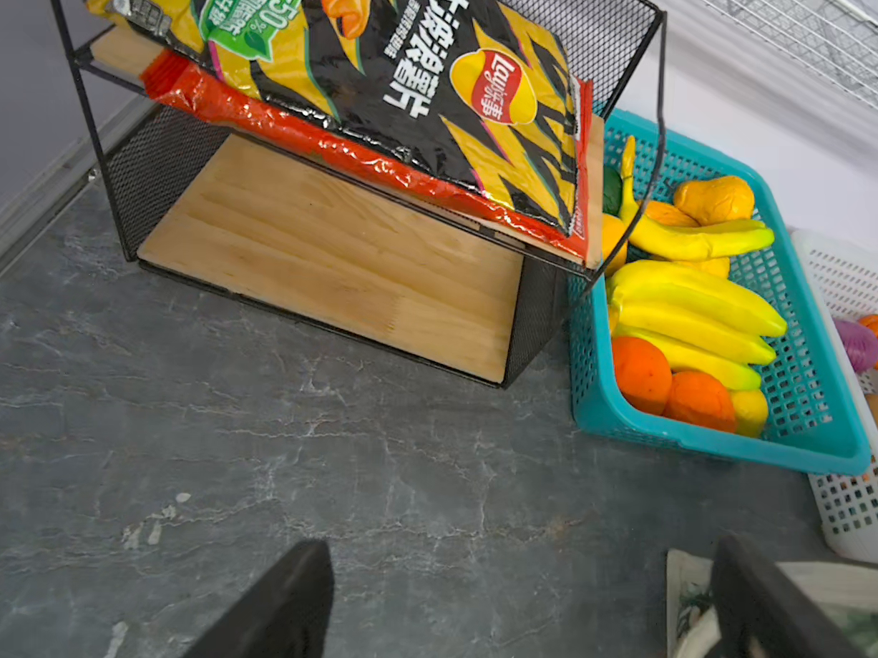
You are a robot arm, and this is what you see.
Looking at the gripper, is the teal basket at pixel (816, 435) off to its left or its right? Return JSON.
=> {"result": "right"}
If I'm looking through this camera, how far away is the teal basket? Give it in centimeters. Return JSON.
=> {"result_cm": 43.7}
